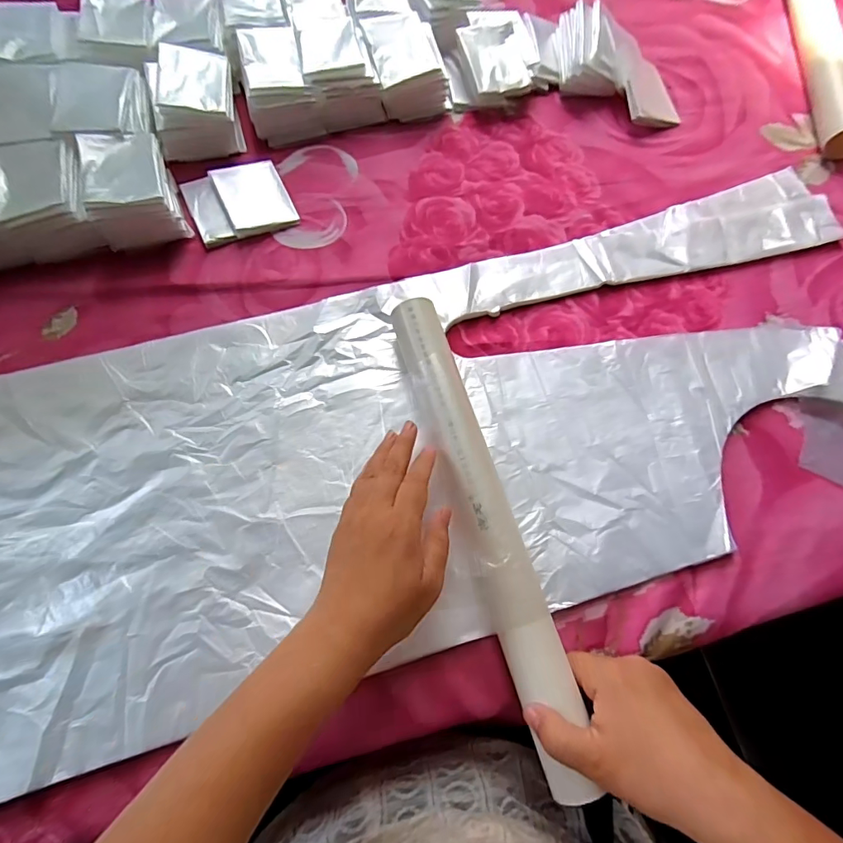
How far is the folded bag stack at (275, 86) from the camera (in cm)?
48.3
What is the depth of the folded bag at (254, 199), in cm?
45.6
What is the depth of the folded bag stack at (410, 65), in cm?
50.5
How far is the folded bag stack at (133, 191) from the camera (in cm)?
43.2
